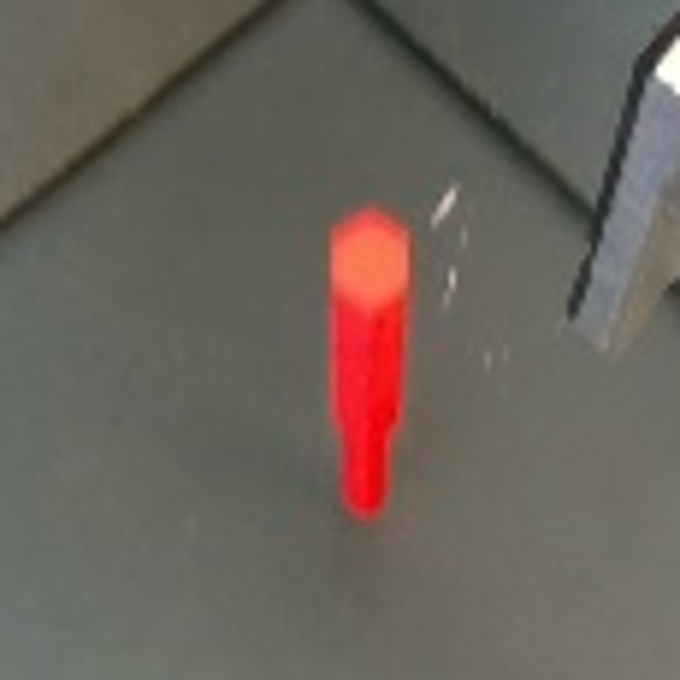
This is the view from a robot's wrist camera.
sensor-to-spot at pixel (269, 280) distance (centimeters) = 36
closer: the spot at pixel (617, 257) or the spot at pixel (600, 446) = spot at pixel (617, 257)
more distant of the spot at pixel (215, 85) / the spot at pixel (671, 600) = spot at pixel (215, 85)
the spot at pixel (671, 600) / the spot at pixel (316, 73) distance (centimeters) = 22
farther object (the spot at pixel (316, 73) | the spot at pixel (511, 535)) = spot at pixel (316, 73)
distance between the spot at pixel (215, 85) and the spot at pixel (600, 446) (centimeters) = 20
